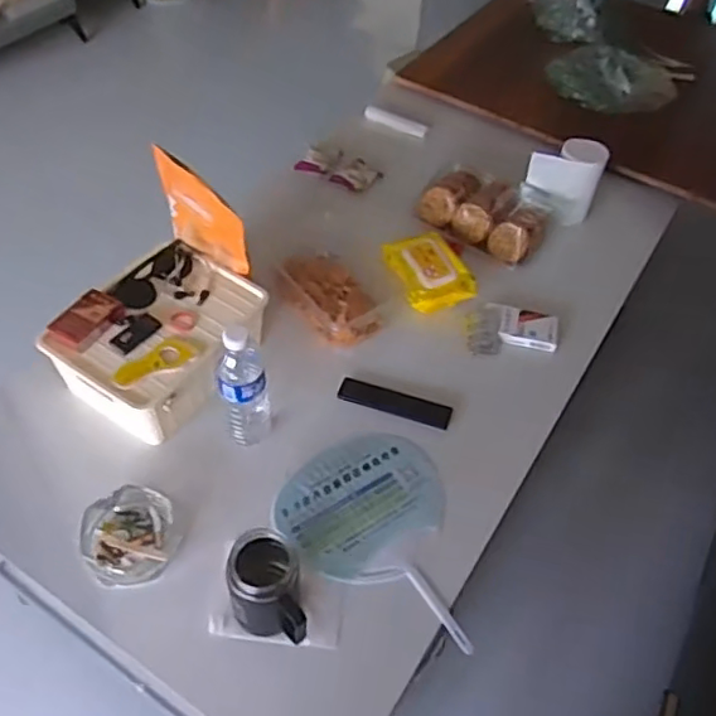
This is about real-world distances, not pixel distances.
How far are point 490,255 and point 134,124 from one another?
187.7 cm

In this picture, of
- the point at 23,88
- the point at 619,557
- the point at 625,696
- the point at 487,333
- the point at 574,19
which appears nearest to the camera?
the point at 487,333

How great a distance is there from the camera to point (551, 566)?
53.00 inches

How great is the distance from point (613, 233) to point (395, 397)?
53.4cm

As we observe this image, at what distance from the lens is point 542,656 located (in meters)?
1.259

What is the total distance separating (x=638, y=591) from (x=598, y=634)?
0.107 m

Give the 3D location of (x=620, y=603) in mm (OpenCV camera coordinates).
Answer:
(477, 445, 1272)

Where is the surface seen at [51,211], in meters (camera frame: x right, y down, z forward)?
(-1.059, -0.507, 2.415)

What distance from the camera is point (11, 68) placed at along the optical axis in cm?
220.3

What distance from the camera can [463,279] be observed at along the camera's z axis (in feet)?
3.620

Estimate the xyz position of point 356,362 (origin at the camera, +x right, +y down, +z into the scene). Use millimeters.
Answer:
(-3, 7, 1040)

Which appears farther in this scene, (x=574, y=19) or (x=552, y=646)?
(x=574, y=19)

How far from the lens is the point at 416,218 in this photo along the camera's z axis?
4.021ft

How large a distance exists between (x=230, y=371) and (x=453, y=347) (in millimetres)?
379

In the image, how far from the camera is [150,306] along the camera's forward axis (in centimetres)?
95.9

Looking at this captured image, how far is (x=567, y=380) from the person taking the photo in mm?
1036

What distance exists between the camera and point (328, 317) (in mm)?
1043

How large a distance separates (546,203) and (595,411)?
1.532 ft

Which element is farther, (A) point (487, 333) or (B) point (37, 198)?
(B) point (37, 198)

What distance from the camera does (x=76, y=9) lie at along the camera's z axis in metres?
2.268

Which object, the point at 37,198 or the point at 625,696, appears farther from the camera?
the point at 37,198

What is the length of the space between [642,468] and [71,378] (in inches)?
41.49

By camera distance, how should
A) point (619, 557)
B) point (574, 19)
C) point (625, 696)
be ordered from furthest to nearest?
1. point (574, 19)
2. point (619, 557)
3. point (625, 696)
